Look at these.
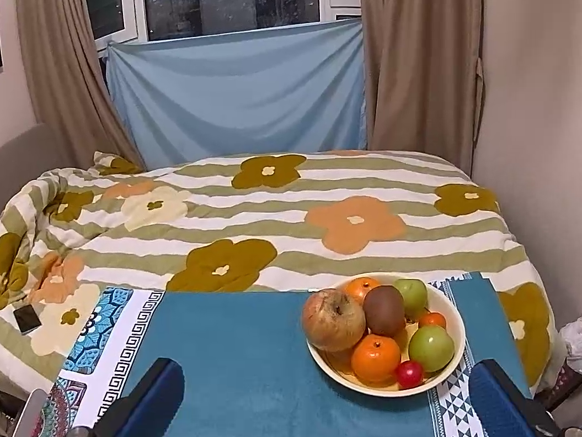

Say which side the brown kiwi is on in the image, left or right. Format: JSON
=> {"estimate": "right"}
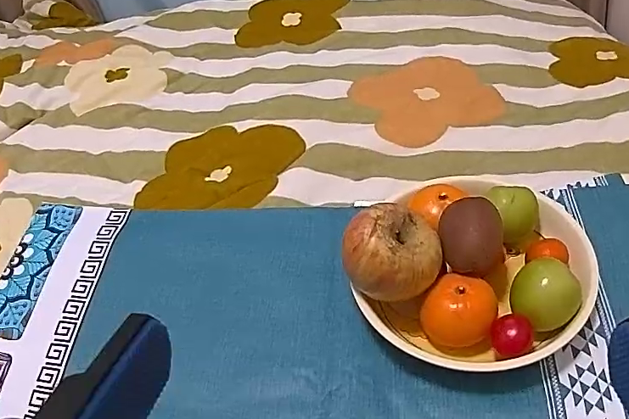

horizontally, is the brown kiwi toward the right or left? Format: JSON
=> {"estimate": "right"}
